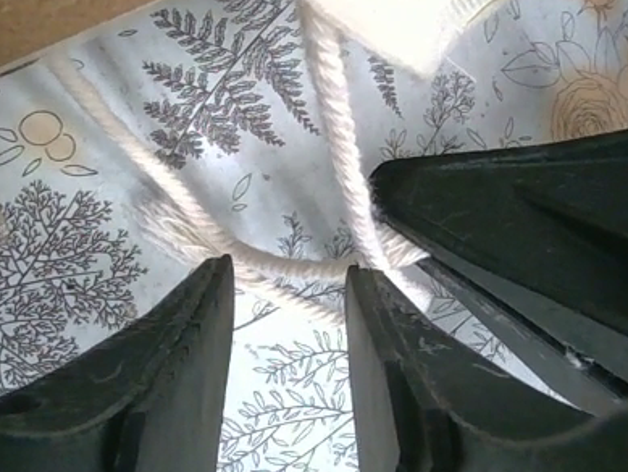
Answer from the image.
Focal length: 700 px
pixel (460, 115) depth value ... 24.1 cm.
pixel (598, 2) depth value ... 26.3 cm.
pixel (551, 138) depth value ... 25.6 cm.
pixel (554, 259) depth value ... 15.4 cm.
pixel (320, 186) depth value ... 22.2 cm.
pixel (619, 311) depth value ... 14.7 cm.
